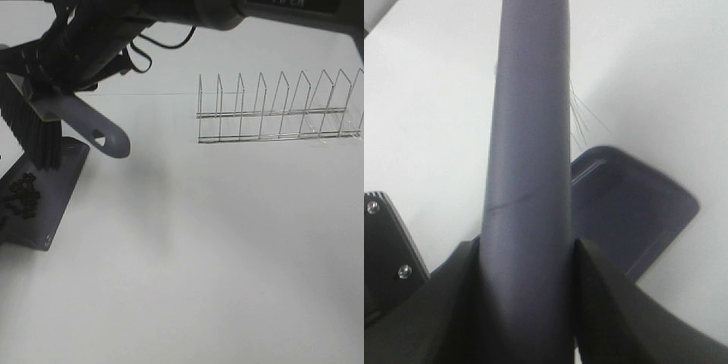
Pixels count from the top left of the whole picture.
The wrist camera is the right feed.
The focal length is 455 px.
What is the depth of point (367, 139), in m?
0.42
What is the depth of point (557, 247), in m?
0.11
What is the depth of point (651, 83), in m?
0.37
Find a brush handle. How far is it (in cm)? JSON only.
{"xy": [527, 136], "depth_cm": 12.0}
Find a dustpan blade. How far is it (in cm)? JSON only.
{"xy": [637, 213], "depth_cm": 33.5}
